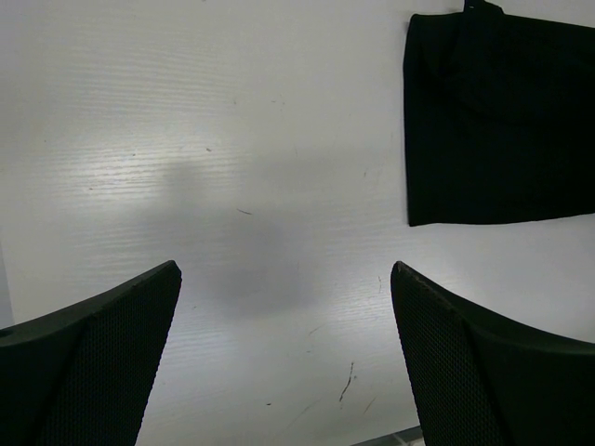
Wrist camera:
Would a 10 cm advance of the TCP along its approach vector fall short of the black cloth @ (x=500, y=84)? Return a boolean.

True

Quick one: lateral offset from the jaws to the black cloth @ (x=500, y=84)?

Right by 20.5 cm.

